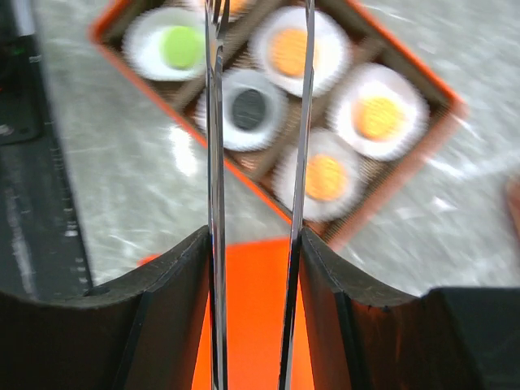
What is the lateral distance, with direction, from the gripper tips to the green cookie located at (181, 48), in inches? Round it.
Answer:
3 in left
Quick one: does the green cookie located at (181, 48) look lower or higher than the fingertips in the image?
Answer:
higher
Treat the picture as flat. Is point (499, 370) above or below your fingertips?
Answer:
below
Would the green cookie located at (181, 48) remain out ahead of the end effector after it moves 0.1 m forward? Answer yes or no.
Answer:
yes
